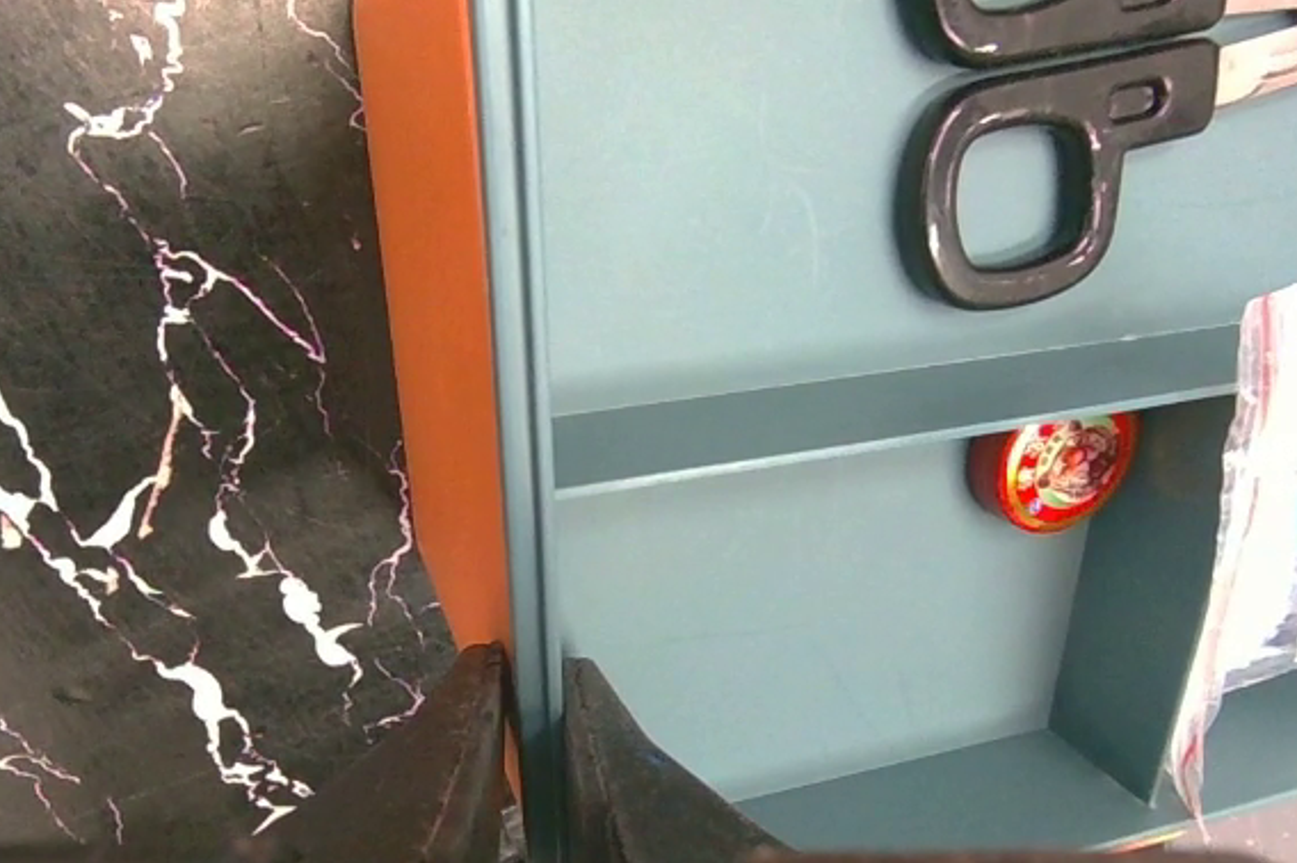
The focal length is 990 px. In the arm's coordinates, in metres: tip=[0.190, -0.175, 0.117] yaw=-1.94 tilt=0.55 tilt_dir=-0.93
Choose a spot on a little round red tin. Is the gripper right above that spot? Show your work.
Little round red tin: pixel (1044, 469)
Going straight down, the gripper lands at: (404, 461)
Offset right in the image: about 0.142 m
Offset up in the image: about 0.001 m
Image right, in the arm's axes = (cos(yaw), sin(yaw)) = (cos(-1.94), sin(-1.94)) = (-0.361, -0.933)
Image up, in the arm's axes = (-sin(yaw), cos(yaw)) = (0.933, -0.361)
Move = offset right * image right + offset up * image up = 0.142 * (-0.361, -0.933) + 0.001 * (0.933, -0.361) = (-0.050, -0.133) m
Target = tip + move = (0.190, -0.175) + (-0.050, -0.133) = (0.140, -0.308) m
Distance to move = sqrt((-0.050)^2 + (-0.133)^2) = 0.142 m
Lined up (within 0.02 m)? 0.142 >= 0.02, so no
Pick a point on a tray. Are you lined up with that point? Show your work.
Tray: pixel (896, 667)
Going straight down, the gripper lands at: (404, 461)
Offset right in the image: about 0.117 m
Offset up in the image: about -0.052 m
Image right, in the arm's axes = (cos(yaw), sin(yaw)) = (cos(-1.94), sin(-1.94)) = (-0.361, -0.933)
Image up, in the arm's axes = (-sin(yaw), cos(yaw)) = (0.933, -0.361)
Move = offset right * image right + offset up * image up = 0.117 * (-0.361, -0.933) + (-0.052) * (0.933, -0.361) = (-0.091, -0.090) m
Target = tip + move = (0.190, -0.175) + (-0.091, -0.090) = (0.099, -0.265) m
Distance to move = sqrt((-0.091)^2 + (-0.090)^2) = 0.128 m
Lined up (within 0.02 m)? 0.128 >= 0.02, so no
